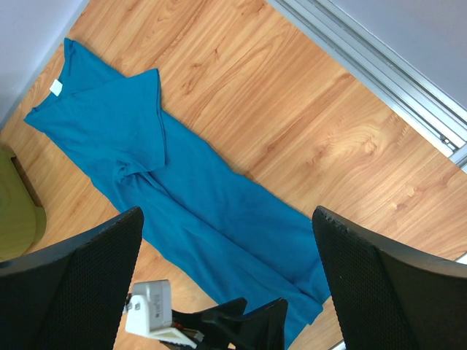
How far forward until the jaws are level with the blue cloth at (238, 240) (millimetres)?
113
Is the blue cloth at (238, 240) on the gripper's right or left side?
right
